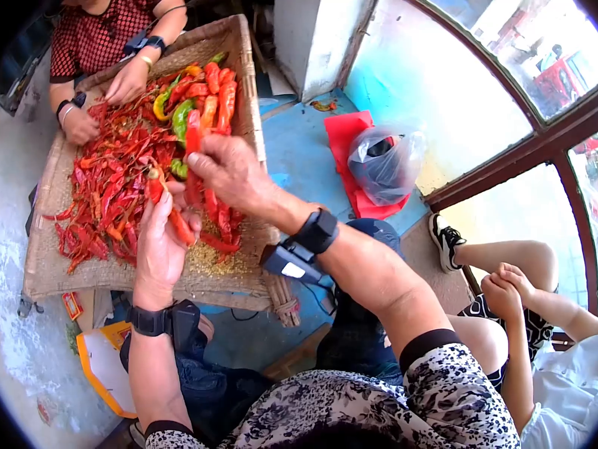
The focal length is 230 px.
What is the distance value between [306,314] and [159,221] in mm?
590

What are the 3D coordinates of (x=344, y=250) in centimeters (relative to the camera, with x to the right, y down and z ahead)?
(4.9, 2.8, 24.7)

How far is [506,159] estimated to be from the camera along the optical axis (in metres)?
0.436

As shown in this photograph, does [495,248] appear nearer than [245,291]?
No

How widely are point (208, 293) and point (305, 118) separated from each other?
800 millimetres

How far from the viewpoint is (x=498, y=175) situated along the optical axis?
1.592 ft

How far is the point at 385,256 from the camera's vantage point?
24.6 cm

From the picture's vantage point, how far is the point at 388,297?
24.6 cm

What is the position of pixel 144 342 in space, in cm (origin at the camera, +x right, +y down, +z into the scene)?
(-19.4, 14.3, 20.9)

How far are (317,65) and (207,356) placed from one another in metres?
1.111

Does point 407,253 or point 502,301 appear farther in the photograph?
point 407,253

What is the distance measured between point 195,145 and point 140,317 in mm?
212

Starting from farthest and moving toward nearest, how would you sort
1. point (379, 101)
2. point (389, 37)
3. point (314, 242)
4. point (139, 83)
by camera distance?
point (379, 101), point (389, 37), point (139, 83), point (314, 242)

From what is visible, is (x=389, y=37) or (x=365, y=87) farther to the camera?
(x=365, y=87)

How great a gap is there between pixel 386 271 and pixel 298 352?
1.917ft

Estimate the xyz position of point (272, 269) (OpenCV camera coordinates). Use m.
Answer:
(-0.028, 0.048, 0.243)

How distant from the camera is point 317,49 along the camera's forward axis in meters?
0.618

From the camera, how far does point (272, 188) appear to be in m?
0.226

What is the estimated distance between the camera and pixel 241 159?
0.218 m

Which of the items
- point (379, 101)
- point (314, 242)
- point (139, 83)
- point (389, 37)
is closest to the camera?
point (314, 242)

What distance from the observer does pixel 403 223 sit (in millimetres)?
844

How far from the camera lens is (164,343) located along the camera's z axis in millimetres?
234

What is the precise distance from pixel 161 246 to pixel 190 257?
0.450ft
